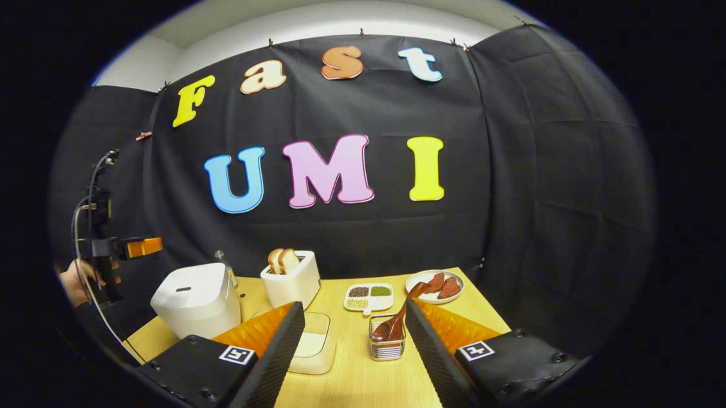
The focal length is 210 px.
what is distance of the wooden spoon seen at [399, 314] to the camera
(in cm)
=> About 38.0 centimetres.
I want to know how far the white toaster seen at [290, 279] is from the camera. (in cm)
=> About 53.3 centimetres.
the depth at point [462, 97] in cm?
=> About 86.9 centimetres.
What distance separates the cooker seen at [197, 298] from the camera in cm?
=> About 33.4 centimetres.
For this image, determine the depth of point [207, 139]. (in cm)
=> About 73.3 centimetres.
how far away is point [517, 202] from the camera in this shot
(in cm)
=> About 78.0 centimetres.
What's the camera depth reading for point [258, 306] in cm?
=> About 57.7 centimetres.
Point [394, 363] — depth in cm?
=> About 32.1 centimetres.
